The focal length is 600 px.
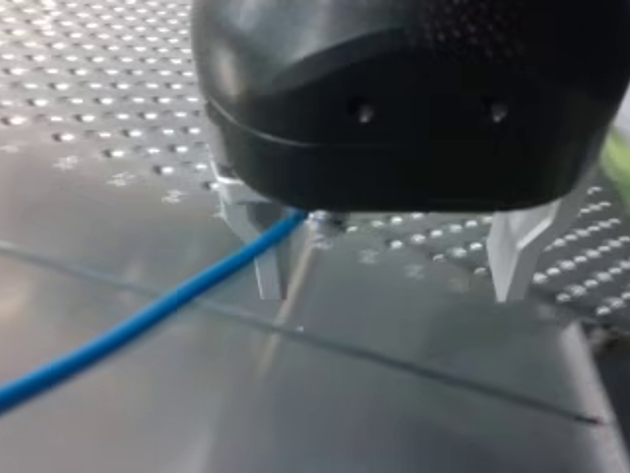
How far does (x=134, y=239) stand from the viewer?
207mm

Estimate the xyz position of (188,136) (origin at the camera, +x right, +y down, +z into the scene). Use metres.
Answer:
(-0.057, -0.045, 0.275)

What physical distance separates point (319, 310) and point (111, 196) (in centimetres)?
8.7

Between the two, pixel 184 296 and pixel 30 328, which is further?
pixel 184 296

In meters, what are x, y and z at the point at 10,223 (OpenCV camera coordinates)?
(-0.095, -0.004, 0.195)

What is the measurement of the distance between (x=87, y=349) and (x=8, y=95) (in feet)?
0.47

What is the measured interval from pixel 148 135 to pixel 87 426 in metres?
0.15

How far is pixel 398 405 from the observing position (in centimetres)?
18.0

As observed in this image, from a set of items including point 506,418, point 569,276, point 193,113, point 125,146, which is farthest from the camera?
point 193,113

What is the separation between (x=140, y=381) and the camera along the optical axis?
0.16m

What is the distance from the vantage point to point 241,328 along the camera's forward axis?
0.19m

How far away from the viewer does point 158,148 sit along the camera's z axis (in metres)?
0.26

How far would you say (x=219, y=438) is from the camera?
0.15m

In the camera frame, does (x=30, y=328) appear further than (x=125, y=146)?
No

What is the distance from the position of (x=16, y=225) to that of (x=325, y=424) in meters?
0.12

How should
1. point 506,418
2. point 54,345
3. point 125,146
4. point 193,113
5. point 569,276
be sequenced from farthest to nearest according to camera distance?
point 193,113 > point 569,276 > point 125,146 > point 506,418 > point 54,345

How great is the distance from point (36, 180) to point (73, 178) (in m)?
0.01

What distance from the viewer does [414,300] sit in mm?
226

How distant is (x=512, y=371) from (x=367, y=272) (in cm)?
6.5

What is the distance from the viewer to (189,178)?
0.810 ft

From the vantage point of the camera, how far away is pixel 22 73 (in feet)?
0.90

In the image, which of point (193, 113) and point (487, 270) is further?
point (193, 113)

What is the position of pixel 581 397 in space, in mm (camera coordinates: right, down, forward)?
(96, 58, 210)
